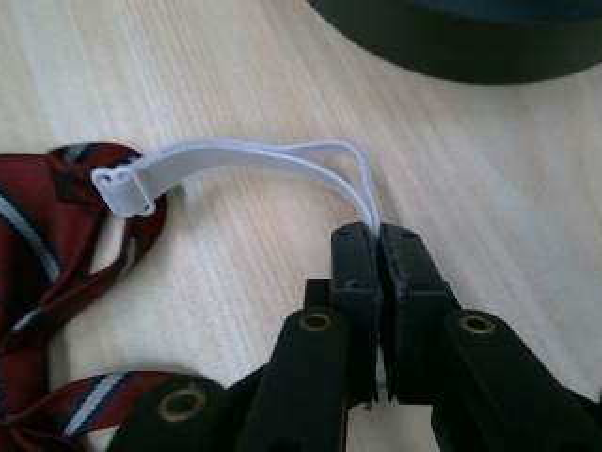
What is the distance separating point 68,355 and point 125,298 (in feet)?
0.075

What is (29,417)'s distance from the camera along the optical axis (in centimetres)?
11.1

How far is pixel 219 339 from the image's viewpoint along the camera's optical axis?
4.79 inches

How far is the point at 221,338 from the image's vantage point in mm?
122

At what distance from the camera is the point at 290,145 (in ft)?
0.416

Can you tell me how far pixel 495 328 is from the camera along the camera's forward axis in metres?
0.066

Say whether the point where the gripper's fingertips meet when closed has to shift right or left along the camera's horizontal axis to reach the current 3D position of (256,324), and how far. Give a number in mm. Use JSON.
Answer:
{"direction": "left", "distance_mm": 30}

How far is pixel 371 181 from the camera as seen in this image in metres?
0.125

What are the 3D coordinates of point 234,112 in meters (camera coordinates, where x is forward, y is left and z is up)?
(0.134, 0.021, 0.037)

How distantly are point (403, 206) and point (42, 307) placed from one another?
0.349ft

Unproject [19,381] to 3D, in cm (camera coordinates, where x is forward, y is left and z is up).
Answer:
(11.2, 7.3, -4.1)

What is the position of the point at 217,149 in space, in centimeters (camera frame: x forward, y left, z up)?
(9.8, 1.9, 1.8)

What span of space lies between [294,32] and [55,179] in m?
0.087

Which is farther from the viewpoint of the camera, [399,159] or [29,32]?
[29,32]

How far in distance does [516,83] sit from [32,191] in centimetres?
15.0

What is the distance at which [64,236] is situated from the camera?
0.415 ft

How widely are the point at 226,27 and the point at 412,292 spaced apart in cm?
11.3

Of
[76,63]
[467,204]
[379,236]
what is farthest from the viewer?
[76,63]

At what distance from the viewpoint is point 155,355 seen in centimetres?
12.3

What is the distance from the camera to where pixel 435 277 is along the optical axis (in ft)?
0.247

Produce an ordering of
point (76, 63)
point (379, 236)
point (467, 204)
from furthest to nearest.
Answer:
point (76, 63) → point (467, 204) → point (379, 236)

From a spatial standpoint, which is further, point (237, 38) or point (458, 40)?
point (237, 38)

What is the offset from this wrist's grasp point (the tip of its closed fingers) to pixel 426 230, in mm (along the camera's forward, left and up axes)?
(10, -21, 5)

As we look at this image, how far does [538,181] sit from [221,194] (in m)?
0.098

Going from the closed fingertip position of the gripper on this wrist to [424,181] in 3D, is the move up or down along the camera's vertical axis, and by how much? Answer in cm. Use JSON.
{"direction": "up", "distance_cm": 2.0}

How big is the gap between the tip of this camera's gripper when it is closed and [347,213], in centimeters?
1.6
